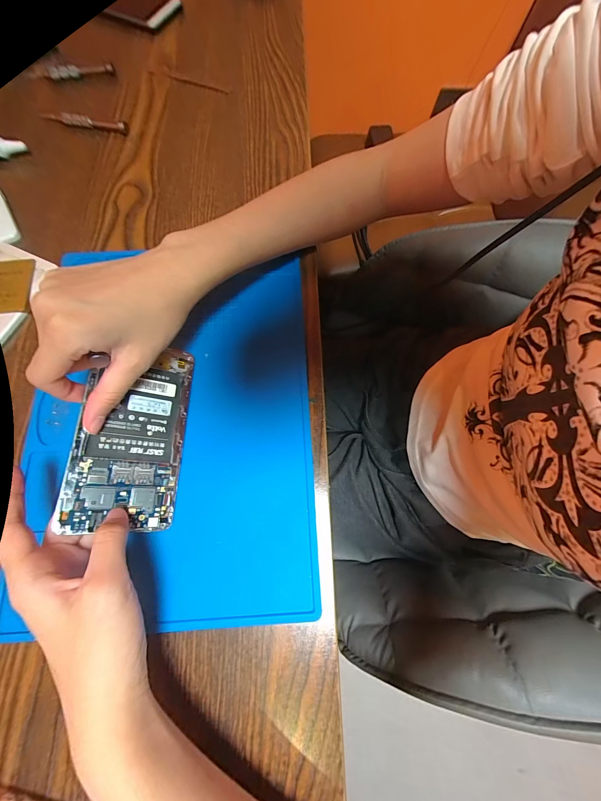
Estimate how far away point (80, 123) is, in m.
0.339
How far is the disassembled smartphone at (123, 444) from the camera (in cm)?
22.8
